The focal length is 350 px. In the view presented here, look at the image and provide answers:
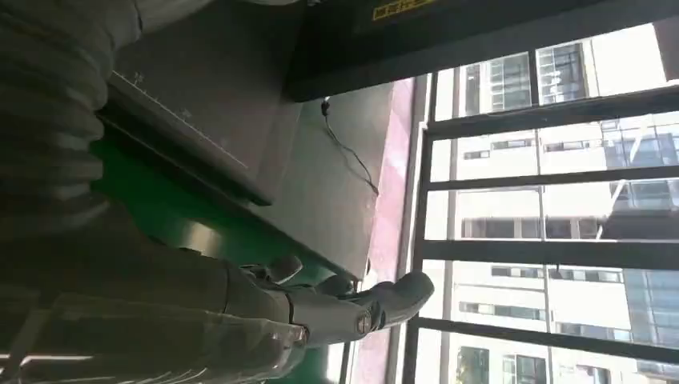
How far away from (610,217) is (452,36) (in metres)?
2.58

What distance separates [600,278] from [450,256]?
36.21 inches

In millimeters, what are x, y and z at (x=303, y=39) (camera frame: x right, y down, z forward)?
(-48, -202, 449)

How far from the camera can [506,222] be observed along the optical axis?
8.343 feet

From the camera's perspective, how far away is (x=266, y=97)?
403mm

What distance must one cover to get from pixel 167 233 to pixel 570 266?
2.55 m

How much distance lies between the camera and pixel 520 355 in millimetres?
2113

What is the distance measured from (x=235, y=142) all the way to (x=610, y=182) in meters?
2.79

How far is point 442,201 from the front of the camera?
278.0 centimetres

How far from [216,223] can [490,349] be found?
231.3cm

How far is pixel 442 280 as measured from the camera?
254.2 centimetres

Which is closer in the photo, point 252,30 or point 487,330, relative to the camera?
point 252,30

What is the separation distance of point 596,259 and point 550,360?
2.313 feet

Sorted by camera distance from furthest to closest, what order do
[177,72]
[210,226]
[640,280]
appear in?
[640,280] → [210,226] → [177,72]

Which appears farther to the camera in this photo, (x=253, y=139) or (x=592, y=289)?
(x=592, y=289)

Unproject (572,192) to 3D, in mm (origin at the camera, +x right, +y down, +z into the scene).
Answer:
(1640, -14, 2419)

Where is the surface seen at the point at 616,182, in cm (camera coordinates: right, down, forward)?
(187.6, -7.9, 232.9)

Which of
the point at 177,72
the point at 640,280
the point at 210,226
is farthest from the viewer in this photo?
the point at 640,280

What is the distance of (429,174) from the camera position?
9.302 ft

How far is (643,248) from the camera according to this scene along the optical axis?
2.10 meters

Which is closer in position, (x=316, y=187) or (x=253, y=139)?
(x=253, y=139)

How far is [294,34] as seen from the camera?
452 mm

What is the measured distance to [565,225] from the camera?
93.08 inches
